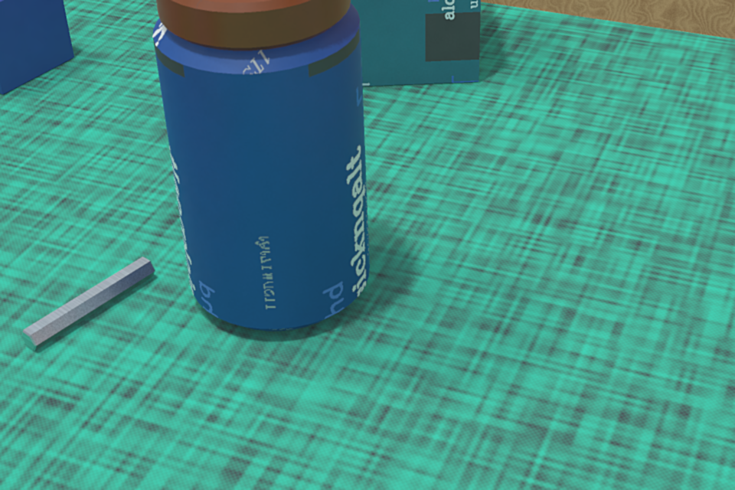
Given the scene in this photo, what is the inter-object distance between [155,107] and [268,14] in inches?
8.30

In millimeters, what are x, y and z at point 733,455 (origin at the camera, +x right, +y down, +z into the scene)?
(109, 63, 362)

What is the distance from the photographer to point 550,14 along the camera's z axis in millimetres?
606

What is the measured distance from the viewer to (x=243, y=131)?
1.185 feet

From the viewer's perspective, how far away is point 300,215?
382mm

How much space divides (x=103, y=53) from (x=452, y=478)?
0.318 metres

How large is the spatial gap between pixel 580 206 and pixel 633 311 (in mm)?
65

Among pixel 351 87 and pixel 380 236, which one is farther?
pixel 380 236

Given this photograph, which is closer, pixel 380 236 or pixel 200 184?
pixel 200 184

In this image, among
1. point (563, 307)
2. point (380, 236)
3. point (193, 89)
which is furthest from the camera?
point (380, 236)

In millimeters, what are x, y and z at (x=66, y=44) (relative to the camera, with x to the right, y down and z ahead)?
(-143, -95, 576)

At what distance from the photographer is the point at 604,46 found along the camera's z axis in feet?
1.890

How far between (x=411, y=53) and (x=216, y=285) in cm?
18.4

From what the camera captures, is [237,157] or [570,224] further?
[570,224]

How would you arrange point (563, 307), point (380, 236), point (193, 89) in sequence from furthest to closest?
point (380, 236)
point (563, 307)
point (193, 89)

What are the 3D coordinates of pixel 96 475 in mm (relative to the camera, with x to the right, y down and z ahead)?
(-81, 69, 363)

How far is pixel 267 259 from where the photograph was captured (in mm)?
389

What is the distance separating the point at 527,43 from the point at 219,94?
261mm

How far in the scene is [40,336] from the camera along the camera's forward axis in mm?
408

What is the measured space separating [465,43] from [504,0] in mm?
437

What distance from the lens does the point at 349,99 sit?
1.226 feet

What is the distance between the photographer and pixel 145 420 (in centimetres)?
38.2

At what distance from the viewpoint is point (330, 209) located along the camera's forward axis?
387mm
